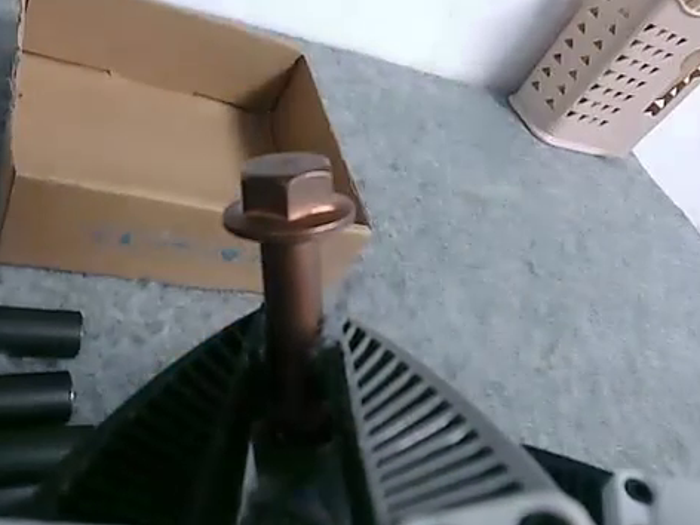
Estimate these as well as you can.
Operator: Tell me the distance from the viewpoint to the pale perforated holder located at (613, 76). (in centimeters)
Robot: Estimated at 62.9 centimeters.
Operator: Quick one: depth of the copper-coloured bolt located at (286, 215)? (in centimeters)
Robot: Roughly 10.7 centimeters from the viewpoint.
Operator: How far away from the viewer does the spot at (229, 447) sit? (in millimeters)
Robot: The spot at (229, 447) sits about 98 millimeters away.
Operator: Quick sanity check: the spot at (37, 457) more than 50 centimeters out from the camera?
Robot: No.
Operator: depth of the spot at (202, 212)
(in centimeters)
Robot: About 26.2 centimeters from the camera.
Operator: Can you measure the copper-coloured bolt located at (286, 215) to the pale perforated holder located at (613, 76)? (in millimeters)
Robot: approx 604 millimeters
